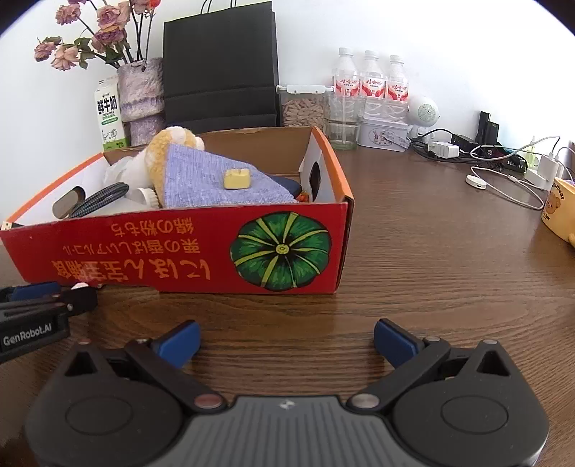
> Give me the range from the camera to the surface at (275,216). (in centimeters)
I'd say 14.0 cm.
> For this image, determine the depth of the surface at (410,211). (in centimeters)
The depth is 28.0 cm.
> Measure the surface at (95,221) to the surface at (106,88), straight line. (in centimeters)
About 61.7 cm.
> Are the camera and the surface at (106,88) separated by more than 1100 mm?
No.
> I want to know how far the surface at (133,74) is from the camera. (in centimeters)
The camera is 42.0 cm from the surface at (133,74).
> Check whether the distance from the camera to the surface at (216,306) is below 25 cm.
Yes.
